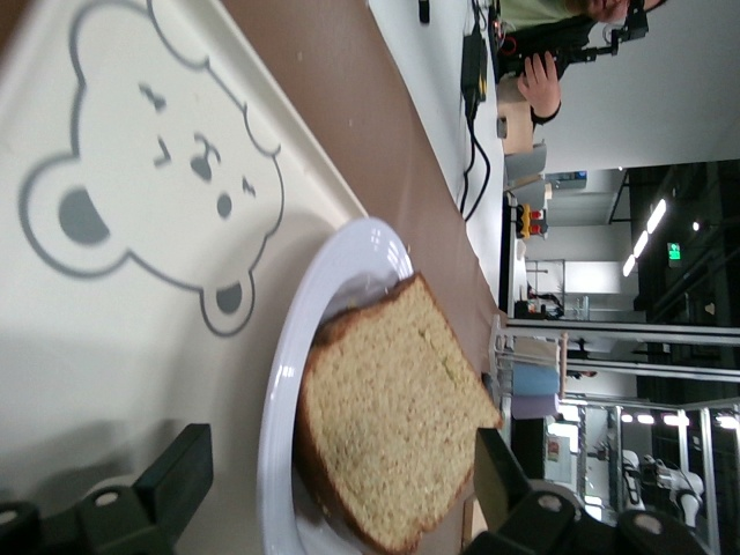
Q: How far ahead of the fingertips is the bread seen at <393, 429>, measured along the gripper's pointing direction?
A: 57 mm
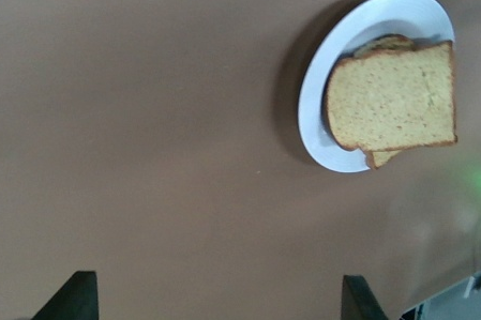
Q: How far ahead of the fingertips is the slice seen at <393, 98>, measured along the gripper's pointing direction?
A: 294 mm
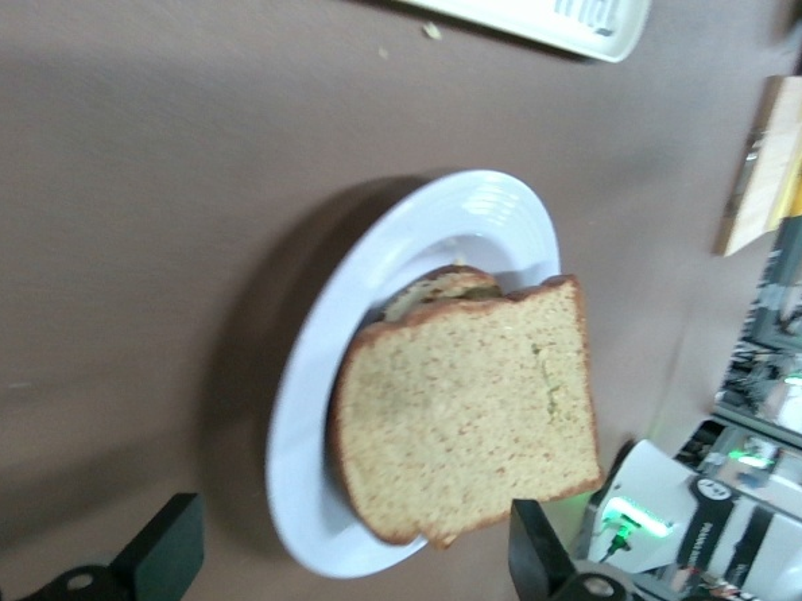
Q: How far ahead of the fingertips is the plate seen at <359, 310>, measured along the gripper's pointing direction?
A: 52 mm
